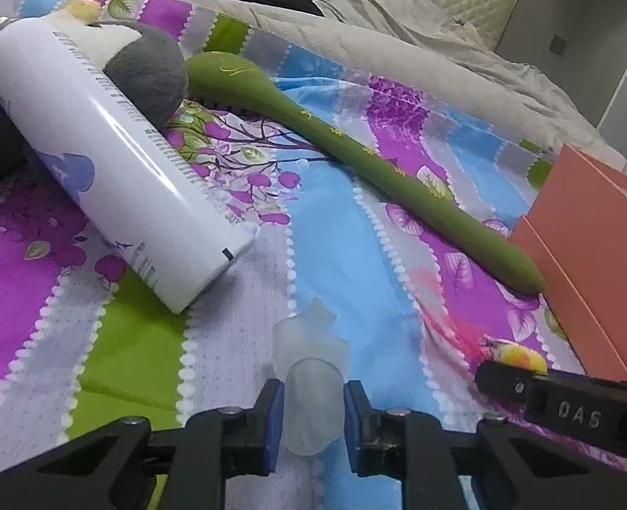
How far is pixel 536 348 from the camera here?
28.4 centimetres

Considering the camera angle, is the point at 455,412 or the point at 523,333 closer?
the point at 455,412

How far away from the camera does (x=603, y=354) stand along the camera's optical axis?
0.879ft

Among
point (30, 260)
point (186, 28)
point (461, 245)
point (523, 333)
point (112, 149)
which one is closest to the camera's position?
point (112, 149)

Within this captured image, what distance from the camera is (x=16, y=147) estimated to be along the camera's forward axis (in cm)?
23.8

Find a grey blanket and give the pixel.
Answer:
[433, 47]

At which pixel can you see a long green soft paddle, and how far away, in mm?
(374, 159), 391 mm

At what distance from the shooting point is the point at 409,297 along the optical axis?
26.9 centimetres

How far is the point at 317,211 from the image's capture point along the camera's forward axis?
326 mm

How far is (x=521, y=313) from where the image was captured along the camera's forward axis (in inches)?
12.39

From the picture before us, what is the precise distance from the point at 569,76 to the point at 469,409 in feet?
7.288

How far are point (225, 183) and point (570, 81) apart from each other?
2146 millimetres

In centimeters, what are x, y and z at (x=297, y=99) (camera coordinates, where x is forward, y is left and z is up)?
(49.3, 1.8, 18.1)

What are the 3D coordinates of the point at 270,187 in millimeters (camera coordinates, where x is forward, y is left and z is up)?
(350, 34, 54)

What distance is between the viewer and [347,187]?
383 millimetres

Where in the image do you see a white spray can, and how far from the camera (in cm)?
(108, 159), 19.7 cm

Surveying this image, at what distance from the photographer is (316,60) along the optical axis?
0.536 meters

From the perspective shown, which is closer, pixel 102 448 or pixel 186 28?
pixel 102 448

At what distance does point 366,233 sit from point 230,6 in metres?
0.408

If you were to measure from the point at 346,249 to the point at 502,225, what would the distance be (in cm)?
22.3
